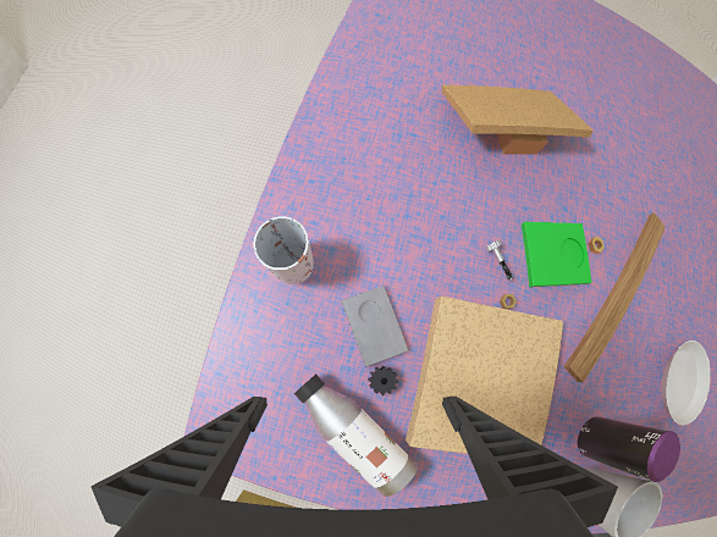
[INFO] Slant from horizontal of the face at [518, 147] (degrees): 88
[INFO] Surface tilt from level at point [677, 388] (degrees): 0
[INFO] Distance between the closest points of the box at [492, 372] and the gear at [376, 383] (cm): 2.4
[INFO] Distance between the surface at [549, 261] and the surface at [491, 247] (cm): 8.1
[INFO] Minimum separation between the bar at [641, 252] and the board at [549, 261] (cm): 3.7
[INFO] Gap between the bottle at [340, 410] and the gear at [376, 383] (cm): 2.1
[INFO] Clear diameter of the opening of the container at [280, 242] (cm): 4.5
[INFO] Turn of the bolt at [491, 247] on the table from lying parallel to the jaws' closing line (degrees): 65
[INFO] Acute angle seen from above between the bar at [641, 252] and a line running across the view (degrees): 46
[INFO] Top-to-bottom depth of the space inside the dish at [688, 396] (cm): 2.0
